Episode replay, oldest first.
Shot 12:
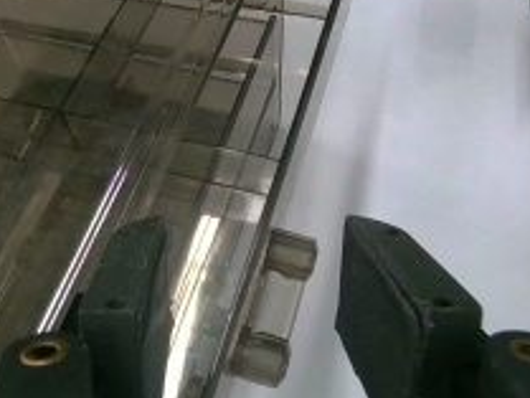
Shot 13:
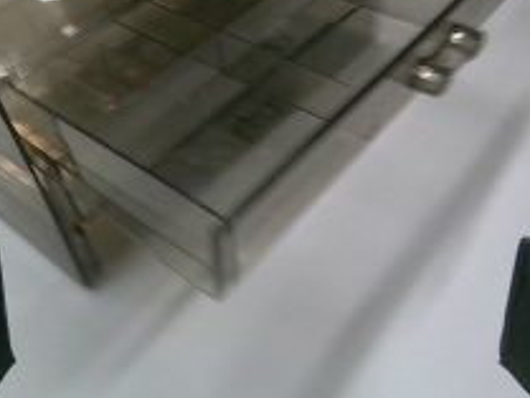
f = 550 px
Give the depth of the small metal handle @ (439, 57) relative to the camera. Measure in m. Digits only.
0.195
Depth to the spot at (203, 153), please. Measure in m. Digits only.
0.259
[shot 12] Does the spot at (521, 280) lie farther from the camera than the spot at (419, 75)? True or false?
false
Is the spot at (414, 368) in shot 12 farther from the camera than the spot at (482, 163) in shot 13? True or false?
false
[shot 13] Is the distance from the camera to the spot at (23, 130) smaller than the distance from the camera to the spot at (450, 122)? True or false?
true
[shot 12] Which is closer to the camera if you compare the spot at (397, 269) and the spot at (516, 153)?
spot at (397, 269)
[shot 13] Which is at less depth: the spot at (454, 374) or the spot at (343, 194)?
spot at (454, 374)
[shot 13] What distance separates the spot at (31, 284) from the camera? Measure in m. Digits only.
0.234
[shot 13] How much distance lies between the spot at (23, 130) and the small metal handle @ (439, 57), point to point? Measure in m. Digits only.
0.140
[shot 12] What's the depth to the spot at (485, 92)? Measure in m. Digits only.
0.270
